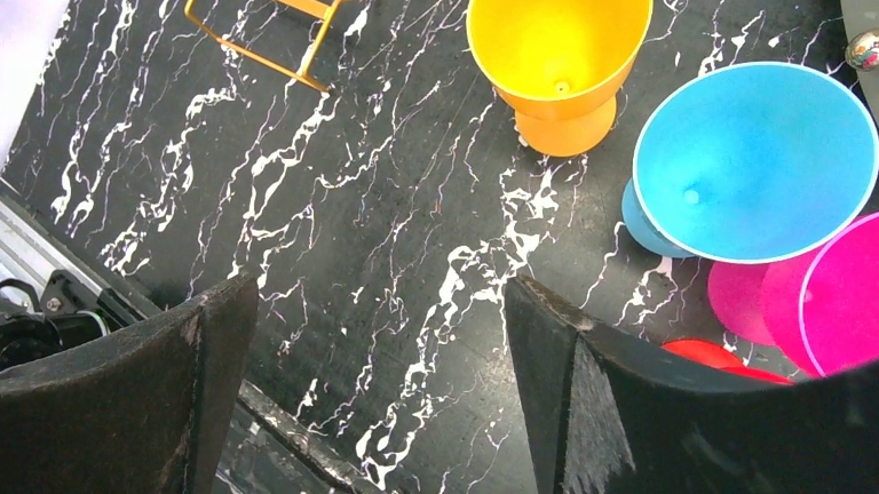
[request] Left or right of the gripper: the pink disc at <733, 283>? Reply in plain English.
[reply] With the gripper as reference, the pink disc at <733, 283> sits to the right.
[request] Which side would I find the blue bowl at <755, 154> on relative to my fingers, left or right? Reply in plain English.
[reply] The lateral correction needed for the blue bowl at <755, 154> is to the right.
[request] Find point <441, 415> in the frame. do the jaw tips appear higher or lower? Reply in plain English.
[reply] The jaw tips are higher in the frame.
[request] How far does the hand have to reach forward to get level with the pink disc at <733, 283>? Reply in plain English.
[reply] Along the tool axis, the pink disc at <733, 283> sits beyond the tool tip by 0.100 metres.
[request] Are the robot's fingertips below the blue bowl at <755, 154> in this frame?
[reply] Yes.
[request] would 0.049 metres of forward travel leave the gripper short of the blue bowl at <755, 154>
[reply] Yes
